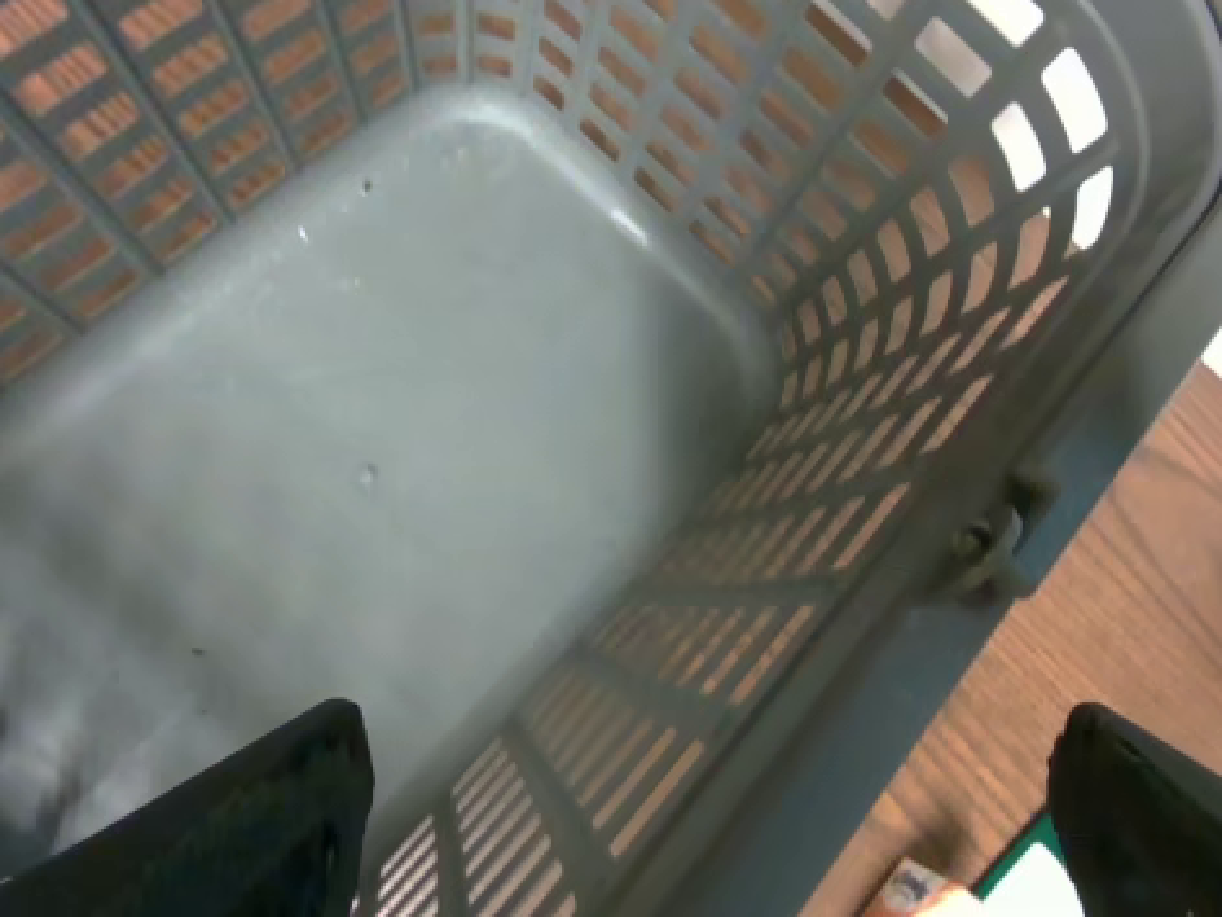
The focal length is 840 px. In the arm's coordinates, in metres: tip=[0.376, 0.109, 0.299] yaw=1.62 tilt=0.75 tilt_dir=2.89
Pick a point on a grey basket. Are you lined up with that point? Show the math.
Grey basket: at (586, 446)
Spot straight below the gripper: (530, 692)
Error right in the picture ≈ 0.020 m
Error up in the picture ≈ 0.108 m
Picture right, in the arm's axes = (cos(yaw), sin(yaw)) = (cos(1.62), sin(1.62)) = (-0.049, 0.999)
Picture up, in the arm's axes = (-sin(yaw), cos(yaw)) = (-0.999, -0.049)
Move = error right × picture right + error up × picture up = 0.020 × (-0.049, 0.999) + 0.108 × (-0.999, -0.049) = (-0.109, 0.015) m
New position = tip + move = (0.376, 0.109) + (-0.109, 0.015) = (0.267, 0.124) m
Length of the move = √((-0.109)² + 0.015²) = 0.110 m
Lined up (within 0.02 m)? 0.110 ≥ 0.02, so no
